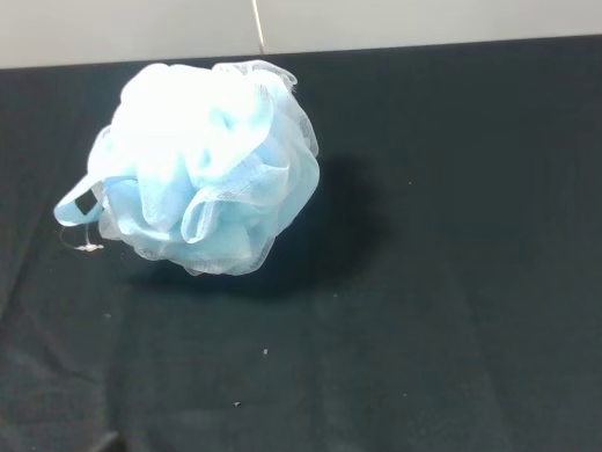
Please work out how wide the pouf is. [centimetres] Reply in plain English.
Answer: For the pouf, the width is 12.7 centimeters.
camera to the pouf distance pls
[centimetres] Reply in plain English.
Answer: The distance between the lens and the pouf is 41.0 centimeters.
